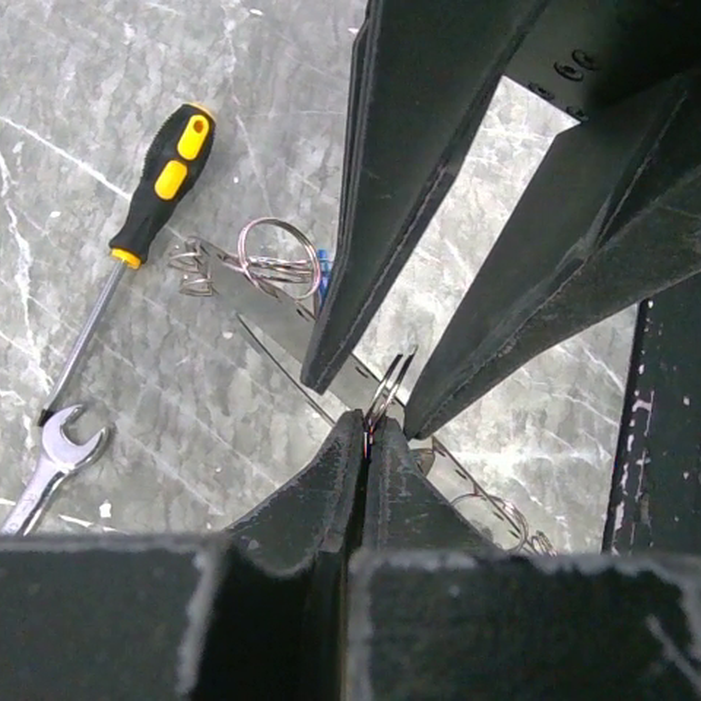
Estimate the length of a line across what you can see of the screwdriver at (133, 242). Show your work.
Real size ≈ 19.7 cm
Endpoints: (43, 424), (201, 108)
Apparent size = √((201 − 43)² + (424 − 108)²) = 353 px
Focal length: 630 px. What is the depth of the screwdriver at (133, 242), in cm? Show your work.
Distance = focal length × real size / apparent size = 630 × 19.7 / 353 = 35.2 cm
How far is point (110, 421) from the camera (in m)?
0.34
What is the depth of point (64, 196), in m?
0.38
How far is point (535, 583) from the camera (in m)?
0.03
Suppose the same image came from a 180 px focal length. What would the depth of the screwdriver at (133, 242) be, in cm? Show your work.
Distance = focal length × real size / apparent size = 180 × 19.7 / 353 = 10.0 cm
